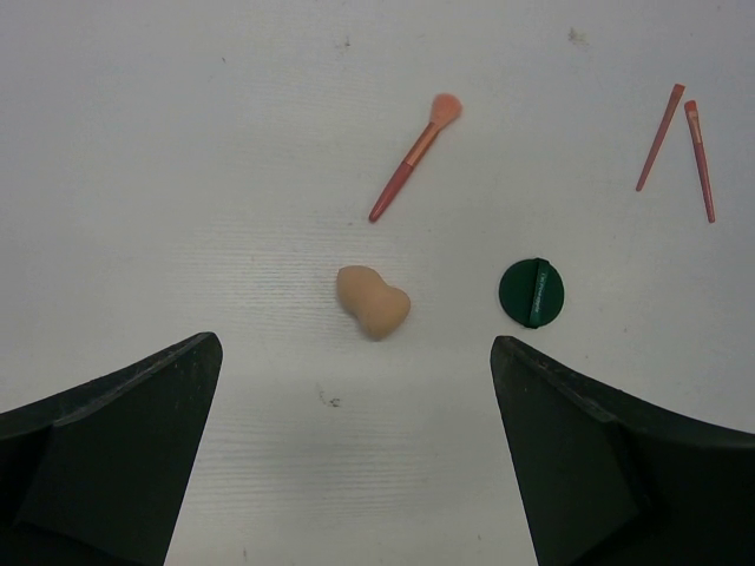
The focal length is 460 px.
- If this image were projected onto a thin screen and watched from behind the screen, would the beige sponge appear to the right or left of the dark-green disc?
- Right
- If a visual-servo error is the dark-green disc's pixel position minus the beige sponge's, does the x part of that error point left or right?
- Right
